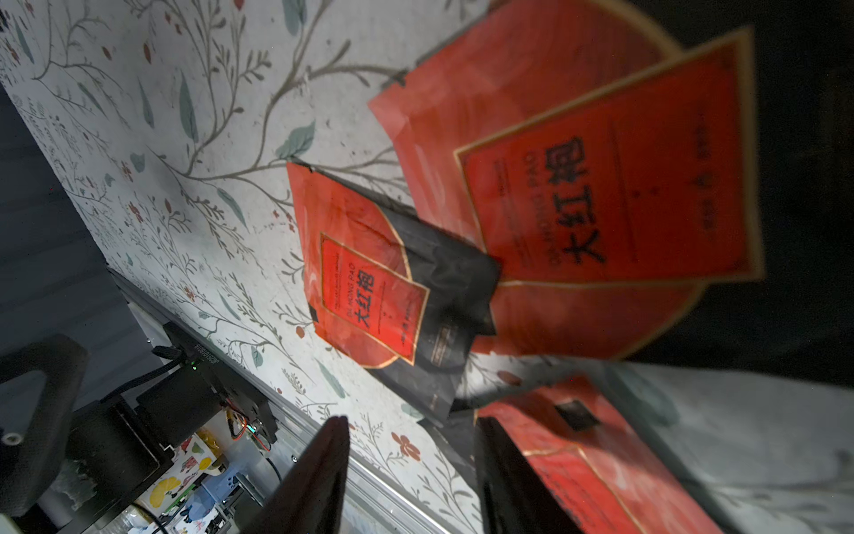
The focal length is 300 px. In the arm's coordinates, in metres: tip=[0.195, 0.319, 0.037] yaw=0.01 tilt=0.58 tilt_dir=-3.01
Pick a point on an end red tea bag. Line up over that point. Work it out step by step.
End red tea bag: pixel (398, 284)
Going straight down, the gripper lands at: (451, 376)
Error right in the picture: about -0.024 m
Error up in the picture: about 0.031 m
Picture right, in the arm's axes = (cos(yaw), sin(yaw)) = (cos(0.01), sin(0.01)) = (1.000, 0.010)
Picture up, in the arm's axes = (-sin(yaw), cos(yaw)) = (-0.010, 1.000)
Move = error right * picture right + error up * picture up = -0.024 * (1.000, 0.010) + 0.031 * (-0.010, 1.000) = (-0.024, 0.031) m
Goal = tip + move = (0.195, 0.319) + (-0.024, 0.031) = (0.171, 0.350) m
Distance to move = sqrt((-0.024)^2 + 0.031^2) = 0.039 m
Lined up before the move (within 0.02 m)? 0.039 >= 0.02, so no
